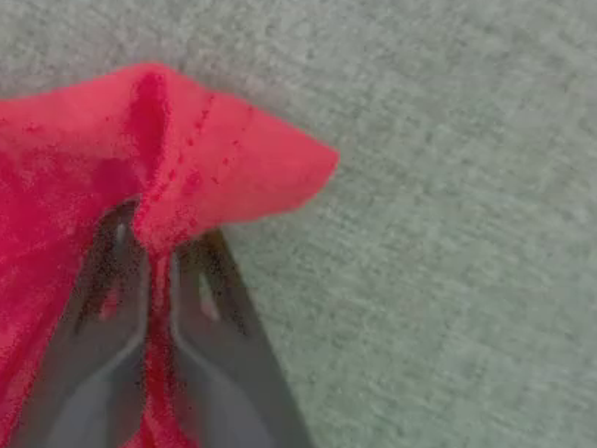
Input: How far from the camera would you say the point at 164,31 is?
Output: 8.8 cm from the camera.
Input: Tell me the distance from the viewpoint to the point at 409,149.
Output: Estimated at 10.3 cm.
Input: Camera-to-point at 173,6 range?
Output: Looks like 8.8 cm.
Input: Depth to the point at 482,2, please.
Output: The depth is 10.3 cm.
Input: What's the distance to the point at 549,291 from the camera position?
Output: The point at 549,291 sits about 11.5 cm away.
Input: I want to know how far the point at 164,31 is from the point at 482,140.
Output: Looks like 4.7 cm.
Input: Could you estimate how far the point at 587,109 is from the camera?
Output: Close to 11.2 cm.
